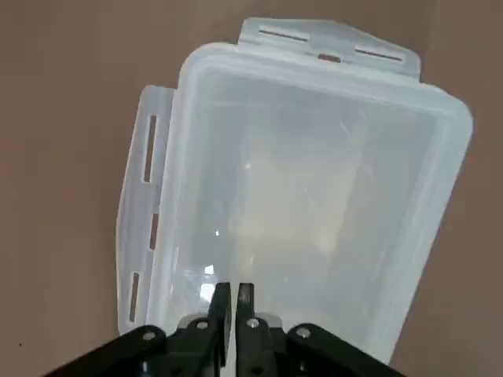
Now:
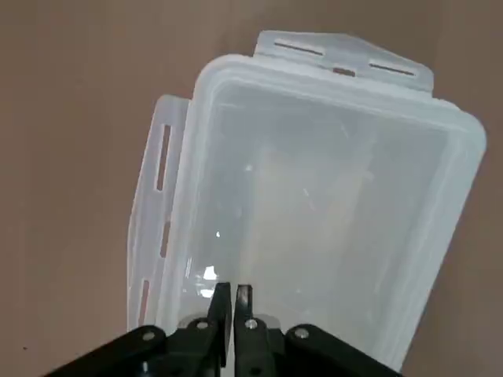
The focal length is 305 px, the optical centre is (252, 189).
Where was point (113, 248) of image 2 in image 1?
[101, 242]
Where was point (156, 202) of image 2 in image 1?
[143, 194]
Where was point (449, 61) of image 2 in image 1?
[437, 48]
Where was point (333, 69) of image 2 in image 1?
[319, 55]
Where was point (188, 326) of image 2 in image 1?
on the gripper
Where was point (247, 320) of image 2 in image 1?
on the gripper
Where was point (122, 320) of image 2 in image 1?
[113, 314]
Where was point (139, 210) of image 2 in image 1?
[127, 202]
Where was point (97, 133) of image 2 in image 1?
[81, 125]
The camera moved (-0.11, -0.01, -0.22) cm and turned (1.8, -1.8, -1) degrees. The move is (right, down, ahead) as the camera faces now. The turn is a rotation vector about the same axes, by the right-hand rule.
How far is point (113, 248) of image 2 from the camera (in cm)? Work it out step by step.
In image 1: (101, 242)
Lens distortion: small
Without the rotation = (101, 242) rotated by (-1.8, 1.8, 1) degrees = (111, 249)
Shift in x = 111 - 113 = -2 px, too small to triangulate
Depth ≈ 30.7 cm
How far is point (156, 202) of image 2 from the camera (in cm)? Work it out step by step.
In image 1: (143, 194)
Lens distortion: small
Without the rotation = (143, 194) rotated by (-1.8, 1.8, 1) degrees = (153, 202)
Shift in x = 153 - 156 = -3 px, too small to triangulate
Depth ≈ 29.4 cm
